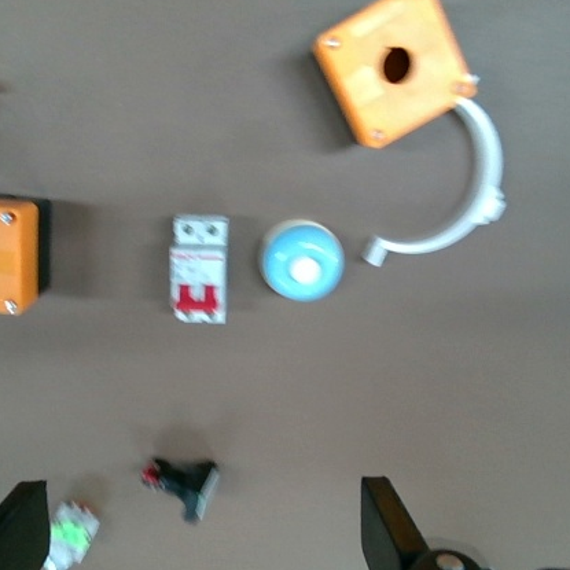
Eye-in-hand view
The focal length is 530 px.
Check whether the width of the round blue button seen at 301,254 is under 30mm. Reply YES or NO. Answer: NO.
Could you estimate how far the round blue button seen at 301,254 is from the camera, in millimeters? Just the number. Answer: 393
